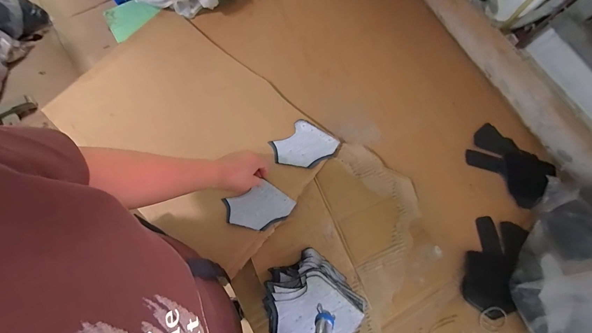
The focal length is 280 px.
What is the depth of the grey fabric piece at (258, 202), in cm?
56.1
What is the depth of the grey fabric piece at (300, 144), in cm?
59.8
